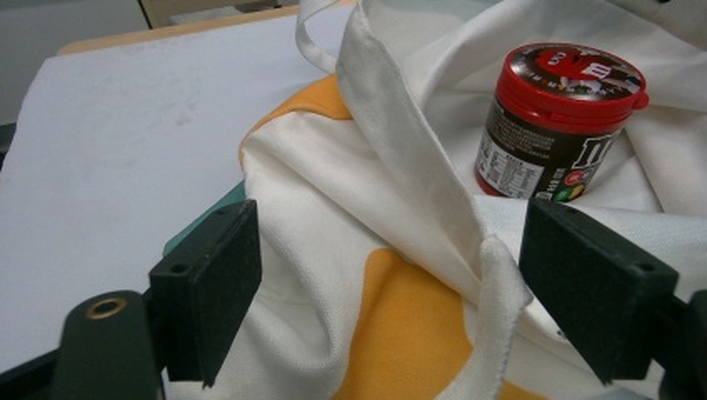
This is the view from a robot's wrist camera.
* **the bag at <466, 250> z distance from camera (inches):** 5.1
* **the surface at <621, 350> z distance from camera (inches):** 2.6
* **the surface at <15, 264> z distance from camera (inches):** 7.5
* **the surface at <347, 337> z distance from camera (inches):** 4.8
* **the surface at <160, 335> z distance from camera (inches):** 2.5
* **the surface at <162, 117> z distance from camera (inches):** 11.3
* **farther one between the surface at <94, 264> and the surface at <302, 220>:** surface at <94, 264>
